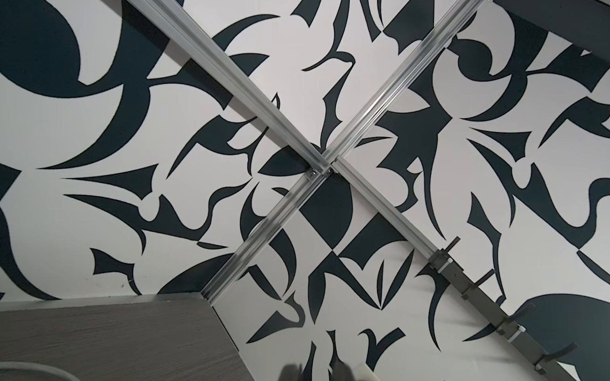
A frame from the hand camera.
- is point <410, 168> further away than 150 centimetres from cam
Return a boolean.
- false
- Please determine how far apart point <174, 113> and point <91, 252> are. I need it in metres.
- Estimated: 0.251 metres.
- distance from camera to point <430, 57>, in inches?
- Approximately 29.4 inches.
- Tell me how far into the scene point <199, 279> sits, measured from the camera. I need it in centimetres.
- Maybe 76.4 centimetres.
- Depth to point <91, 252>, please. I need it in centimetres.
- It's about 48.9 centimetres away.
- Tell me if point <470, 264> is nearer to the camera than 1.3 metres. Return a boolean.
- true
